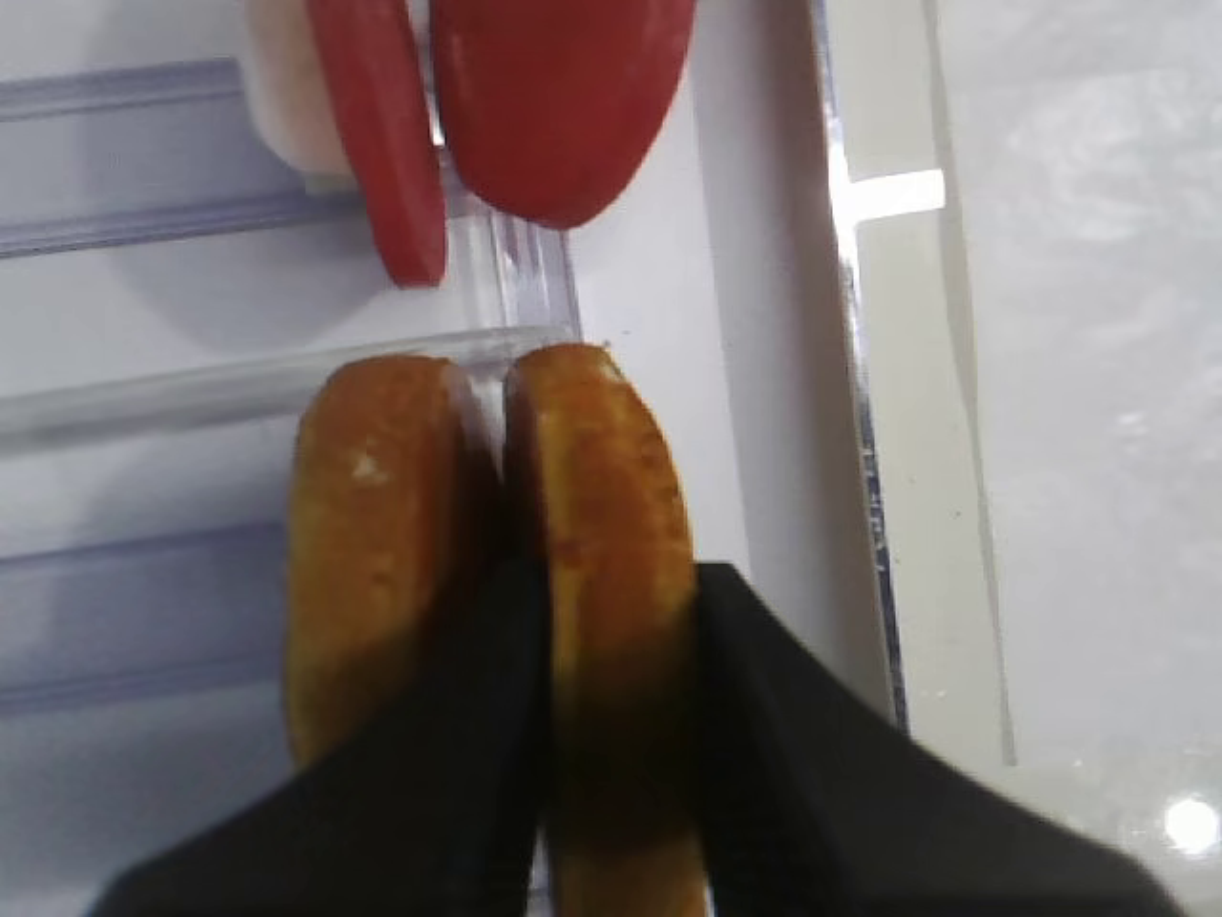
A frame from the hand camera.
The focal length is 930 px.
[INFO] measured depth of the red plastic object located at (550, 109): 15.3 centimetres
